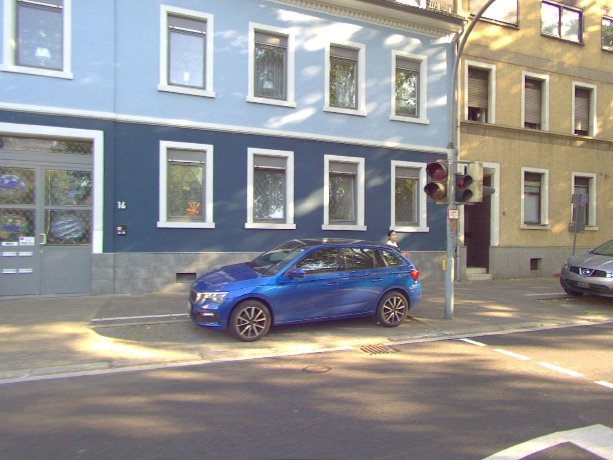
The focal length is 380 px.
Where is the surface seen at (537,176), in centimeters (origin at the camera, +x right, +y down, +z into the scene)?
(852, -188, 1415)

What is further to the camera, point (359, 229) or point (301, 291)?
point (359, 229)

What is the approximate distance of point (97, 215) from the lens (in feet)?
29.2

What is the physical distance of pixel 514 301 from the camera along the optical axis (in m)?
9.04

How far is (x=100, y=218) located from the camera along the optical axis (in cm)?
891

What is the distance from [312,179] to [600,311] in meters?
7.36

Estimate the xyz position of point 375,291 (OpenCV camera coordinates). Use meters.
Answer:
(1.22, 1.05, 6.66)

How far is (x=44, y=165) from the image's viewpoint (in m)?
8.70

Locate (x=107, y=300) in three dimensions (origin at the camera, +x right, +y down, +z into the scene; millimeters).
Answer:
(-4287, 1457, 8009)

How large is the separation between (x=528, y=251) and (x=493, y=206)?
2.17 metres

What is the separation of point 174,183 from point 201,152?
106cm

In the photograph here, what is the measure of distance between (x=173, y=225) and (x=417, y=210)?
24.6ft

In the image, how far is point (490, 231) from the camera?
13.3m

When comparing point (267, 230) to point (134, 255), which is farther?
point (267, 230)

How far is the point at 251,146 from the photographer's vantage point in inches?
404

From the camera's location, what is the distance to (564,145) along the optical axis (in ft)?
47.8

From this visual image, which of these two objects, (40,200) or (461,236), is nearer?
(40,200)

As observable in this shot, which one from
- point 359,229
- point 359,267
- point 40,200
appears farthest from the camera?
point 359,229

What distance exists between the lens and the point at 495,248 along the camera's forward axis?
43.2 feet

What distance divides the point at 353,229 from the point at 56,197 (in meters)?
7.77

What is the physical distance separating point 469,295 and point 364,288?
14.0 feet

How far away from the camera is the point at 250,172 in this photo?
33.7 ft

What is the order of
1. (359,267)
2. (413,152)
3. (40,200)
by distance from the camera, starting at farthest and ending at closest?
(413,152) → (40,200) → (359,267)
